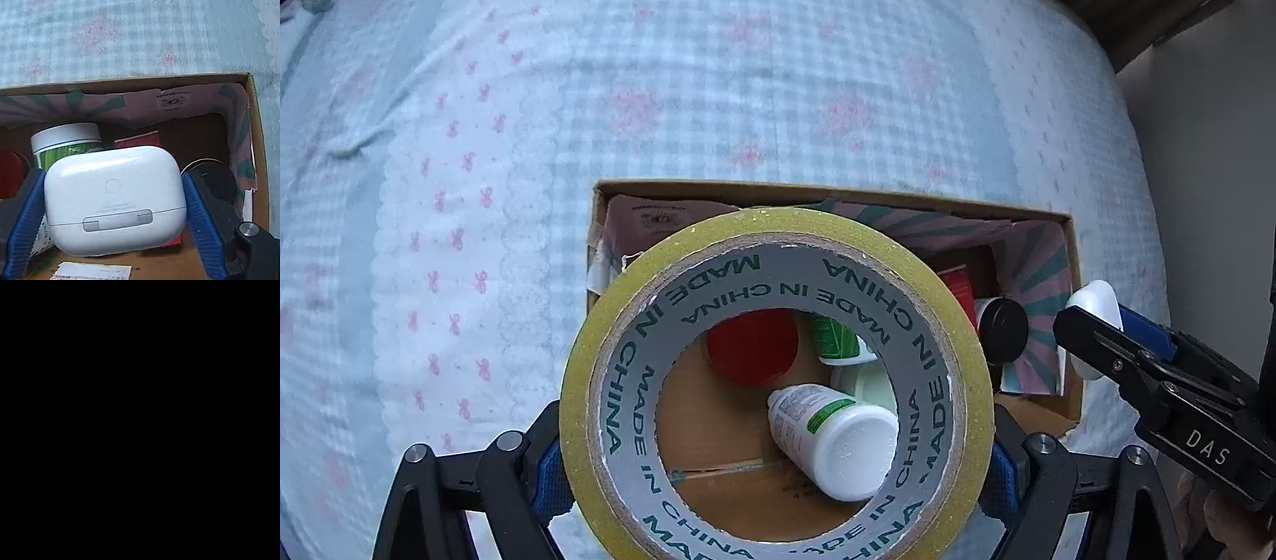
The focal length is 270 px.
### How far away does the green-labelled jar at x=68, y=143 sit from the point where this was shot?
230 mm.

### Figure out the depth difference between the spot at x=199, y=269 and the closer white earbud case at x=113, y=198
108 mm.

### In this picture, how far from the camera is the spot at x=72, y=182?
107 mm.

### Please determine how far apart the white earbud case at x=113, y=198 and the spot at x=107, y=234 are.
15 mm.

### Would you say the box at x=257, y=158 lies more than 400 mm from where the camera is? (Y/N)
N.

